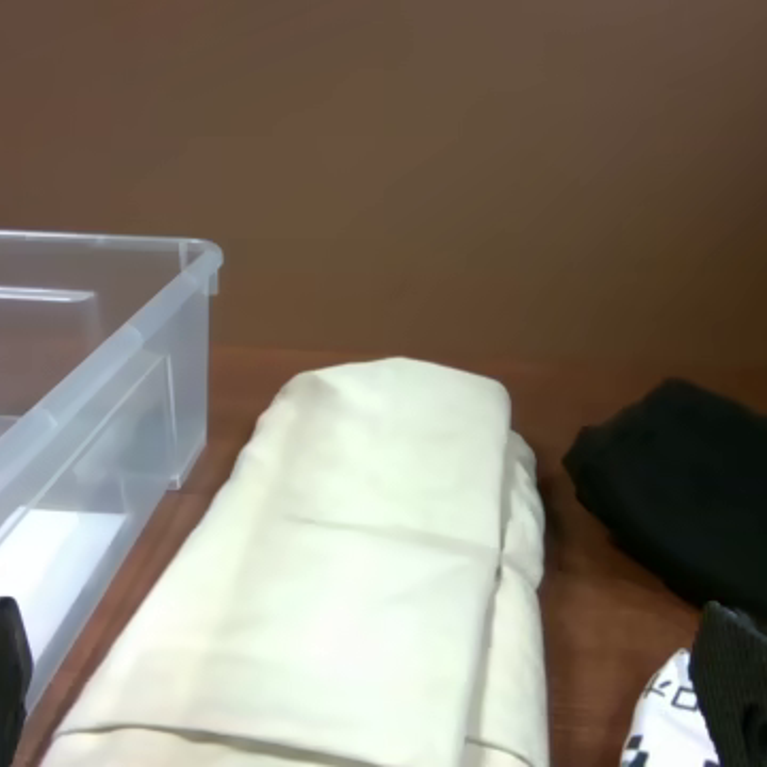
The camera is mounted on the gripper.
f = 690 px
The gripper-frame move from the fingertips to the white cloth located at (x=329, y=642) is 2 cm left, 14 cm down and 13 cm forward.
